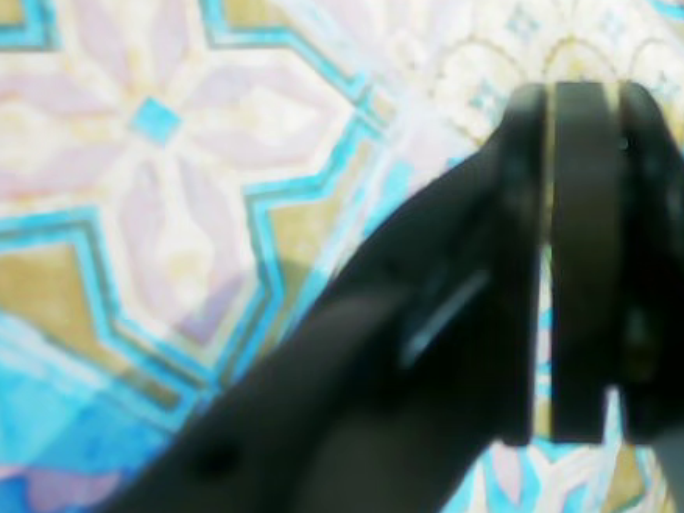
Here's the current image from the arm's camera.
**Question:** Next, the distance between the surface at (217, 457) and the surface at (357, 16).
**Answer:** approx 14.5 centimetres

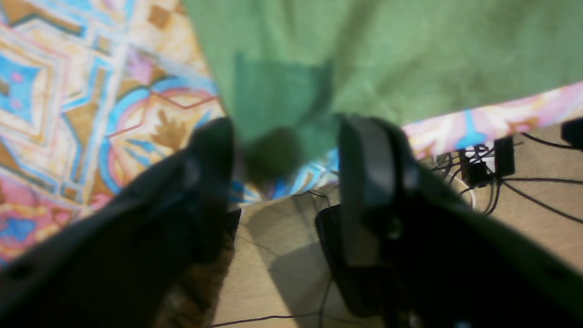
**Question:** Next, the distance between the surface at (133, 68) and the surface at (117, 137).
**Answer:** approx 3.5 centimetres

